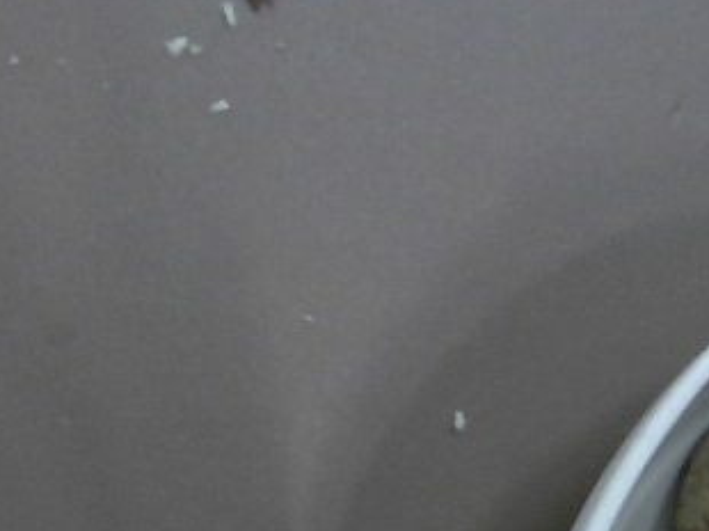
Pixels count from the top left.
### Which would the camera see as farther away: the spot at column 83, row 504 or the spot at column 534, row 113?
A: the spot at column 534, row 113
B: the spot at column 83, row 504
A

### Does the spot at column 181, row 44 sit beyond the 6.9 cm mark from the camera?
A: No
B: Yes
B

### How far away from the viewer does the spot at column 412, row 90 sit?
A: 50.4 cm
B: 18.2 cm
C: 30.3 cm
B

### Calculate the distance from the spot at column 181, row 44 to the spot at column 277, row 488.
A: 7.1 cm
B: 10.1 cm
A

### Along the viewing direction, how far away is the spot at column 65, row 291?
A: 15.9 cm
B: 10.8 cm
A

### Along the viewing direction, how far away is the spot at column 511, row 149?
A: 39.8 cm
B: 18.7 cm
B

